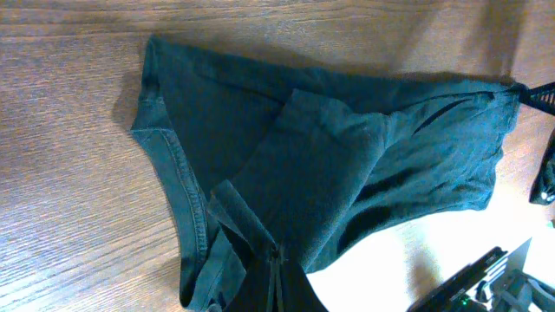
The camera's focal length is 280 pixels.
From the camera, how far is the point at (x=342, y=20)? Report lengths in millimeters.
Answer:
250
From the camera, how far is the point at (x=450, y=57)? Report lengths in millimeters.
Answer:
344
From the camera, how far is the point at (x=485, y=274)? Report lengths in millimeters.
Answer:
562
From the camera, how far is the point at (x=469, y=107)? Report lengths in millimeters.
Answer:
392
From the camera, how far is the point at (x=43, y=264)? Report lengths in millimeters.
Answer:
188
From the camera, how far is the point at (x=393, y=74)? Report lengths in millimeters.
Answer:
302
